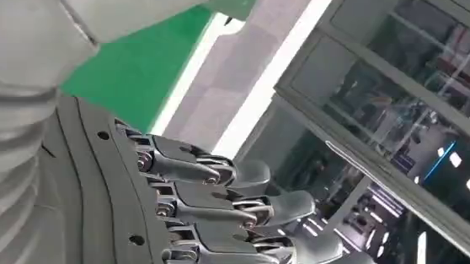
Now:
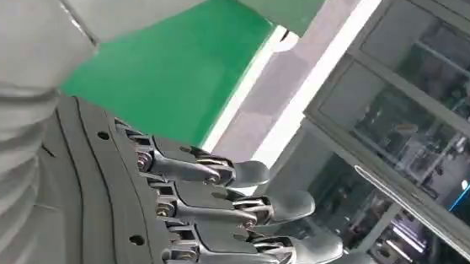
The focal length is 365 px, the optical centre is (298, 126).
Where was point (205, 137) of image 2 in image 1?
[151, 125]
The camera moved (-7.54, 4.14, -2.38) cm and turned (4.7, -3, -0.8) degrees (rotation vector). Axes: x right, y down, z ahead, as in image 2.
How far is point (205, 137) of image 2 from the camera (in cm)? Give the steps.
Match in image 1: (151, 125)
Lens distortion: small
Without the rotation = (151, 125) rotated by (-4.7, 3, 0.8) degrees = (172, 153)
Disparity in x = 172 - 205 = -33 px
Pixels from centre = 172 - 298 = -126 px
Depth = (focal length * move right - pixels from centre * move ahead) / disparity = (365 * (-7.54) - (-126) * (-2.38)) / (-33) = (-2752.1 - 299.88) / (-33) = -3051.98 / (-33) = 92.5 cm
